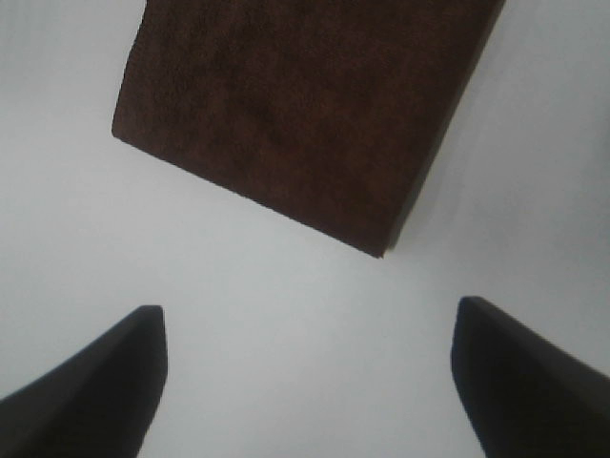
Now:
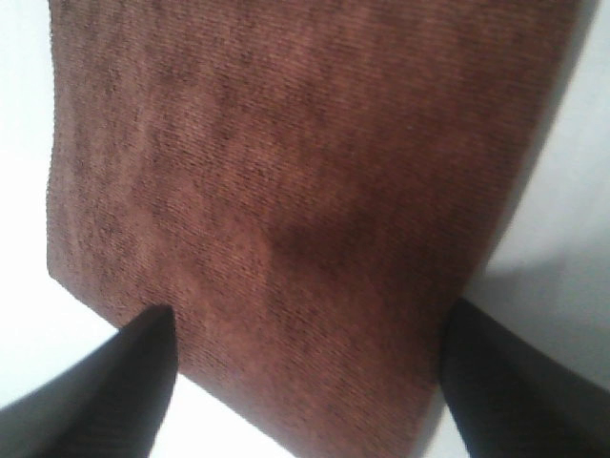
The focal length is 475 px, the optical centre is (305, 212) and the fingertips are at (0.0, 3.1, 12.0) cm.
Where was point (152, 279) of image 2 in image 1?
[220, 121]
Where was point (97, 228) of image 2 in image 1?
[174, 86]
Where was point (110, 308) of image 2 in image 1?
[176, 147]
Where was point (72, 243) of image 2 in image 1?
[146, 101]
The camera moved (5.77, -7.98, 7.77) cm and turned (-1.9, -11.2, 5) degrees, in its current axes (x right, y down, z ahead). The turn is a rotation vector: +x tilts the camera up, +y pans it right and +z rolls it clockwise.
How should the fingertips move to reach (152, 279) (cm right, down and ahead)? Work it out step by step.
Same point in image 1: (220, 121)
Lens distortion: small
With the camera's turn undone = (220, 121) rotated by (1.9, 11.2, -5) degrees = (305, 110)
Shift in y = 110 - 279 = -169 px
Pixels from centre = 110 - 212 = -102 px
Depth = (focal length * move down - pixels from centre * move ahead) / shift = (475 * (-7.98) - (-102) * 7.77) / (-169) = (-3790.5 - (-792.54)) / (-169) = -2997.96 / (-169) = 17.7 cm
Right of the camera = (x - centre x) * depth / focal length = (152 - 305) * 17.7 / 475 = -5.7 cm
Down from the camera = (y - centre y) * depth / focal length = (279 - 212) * 17.7 / 475 = 2.5 cm
From the fingertips = (right, down, depth) - fingertips = (-5.7, 2.5, 17.7) - (0.0, 3.1, 12.0) = (-5.7, -0.6, 5.7) cm
Between the fingers? no
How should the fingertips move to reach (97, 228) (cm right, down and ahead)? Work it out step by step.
Same point in image 1: (174, 86)
Lens distortion: small
With the camera's turn undone = (174, 86) rotated by (1.9, 11.2, -5) degrees = (258, 81)
Shift in x = 258 - 97 = 161 px
Pixels from centre = 258 - 305 = -47 px
Depth = (focal length * move right - pixels from centre * move ahead) / shift = (475 * 5.77 - (-47) * 7.77) / 161 = (2740.75 - (-365.19)) / 161 = 3105.94 / 161 = 19.3 cm
Right of the camera: about -8.3 cm
Down from the camera: about 0.6 cm
From the fingertips = (right, down, depth) - fingertips = (-8.3, 0.6, 19.3) - (0.0, 3.1, 12.0) = (-8.3, -2.5, 7.3) cm
Between the fingers? no
